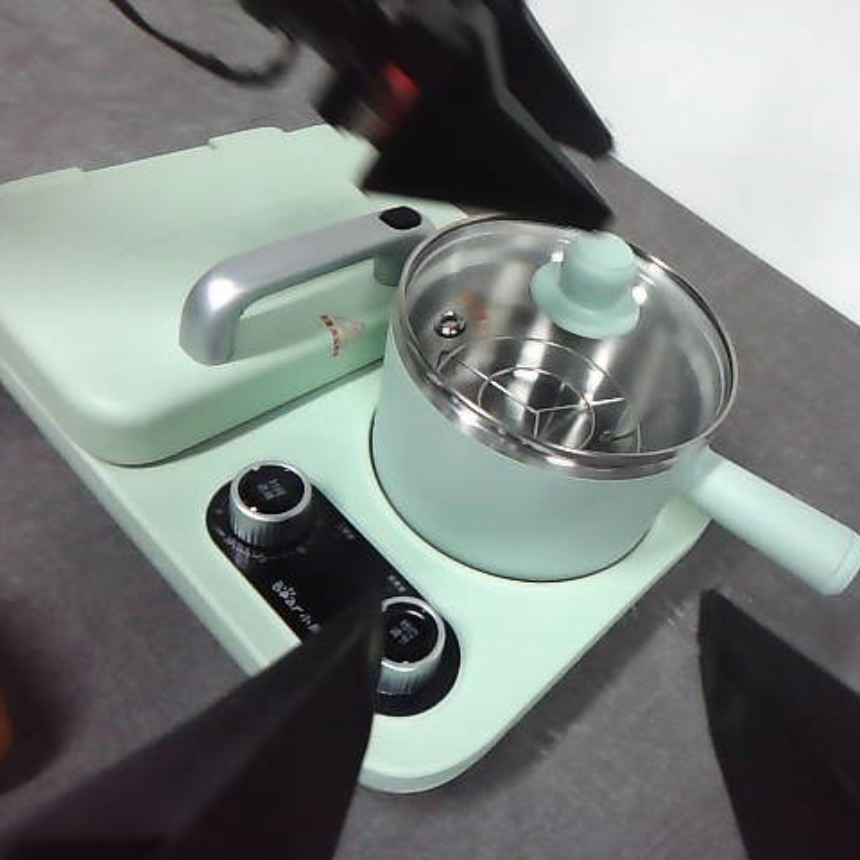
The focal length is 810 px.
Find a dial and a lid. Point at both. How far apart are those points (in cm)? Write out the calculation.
Dial: at (271, 497), depth ≈ 33.9 cm
Lid: at (531, 380), depth ≈ 40.8 cm
Gap in the image plane ≈ 12.0 cm
Depth gap = 40.8 - 33.9 = 6.9 cm
Total distance = sqrt(gap in the image plane^2 + depth gap^2) = sqrt(12.0^2 + 6.9^2) = 13.8 cm
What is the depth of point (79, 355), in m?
0.34
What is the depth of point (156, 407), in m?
0.34
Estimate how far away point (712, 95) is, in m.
0.71
